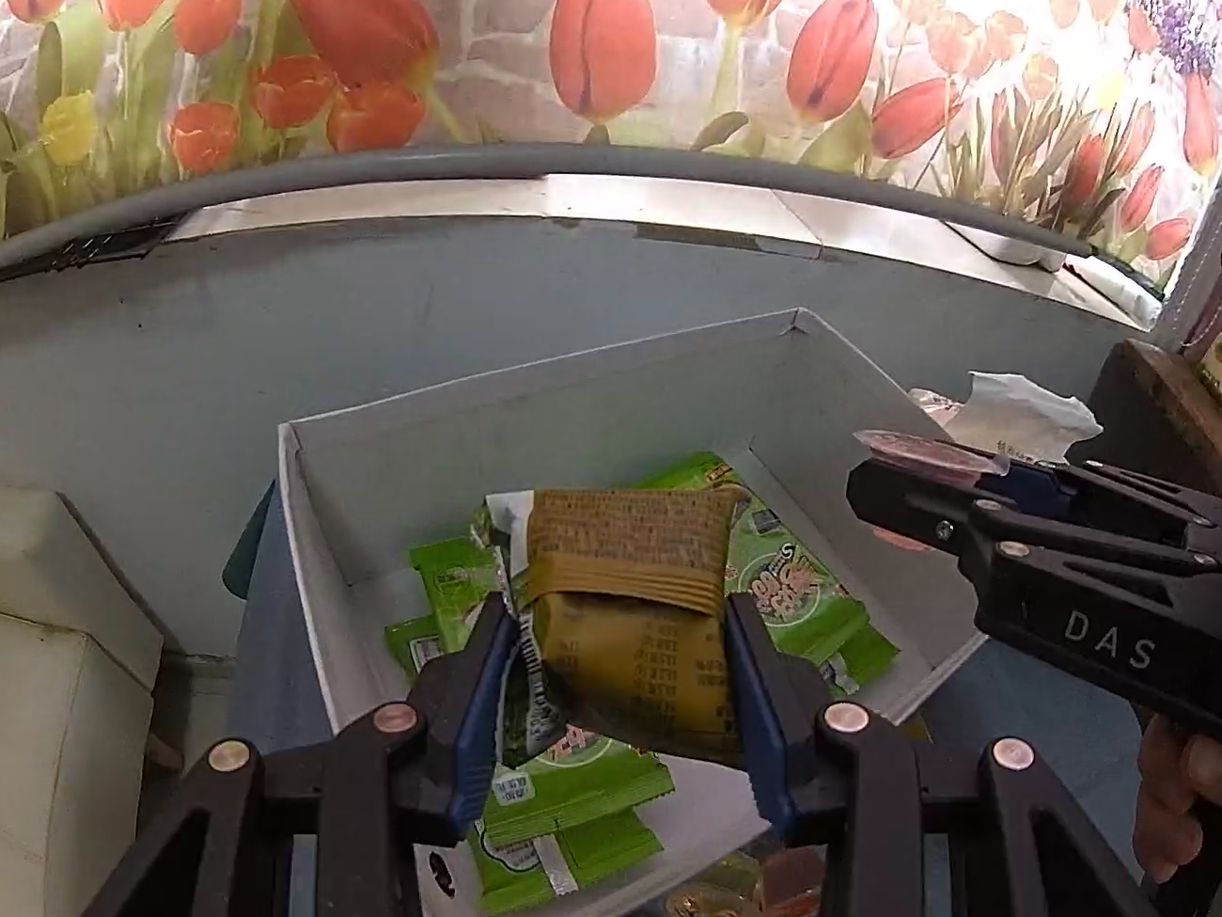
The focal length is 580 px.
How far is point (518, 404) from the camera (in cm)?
25.9
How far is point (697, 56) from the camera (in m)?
0.27
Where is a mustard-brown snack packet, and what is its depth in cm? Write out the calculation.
Location: (633, 608)
Opposite edges: (531, 618), (723, 625)
Span in the image = √((723 - 531)² + (625 - 618)²) = 192 px
Actual span ≈ 3.6 cm
Distance = focal length × actual span / span in the image = 580 × 3.6 / 192 = 10.9 cm
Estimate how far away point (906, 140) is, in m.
0.33
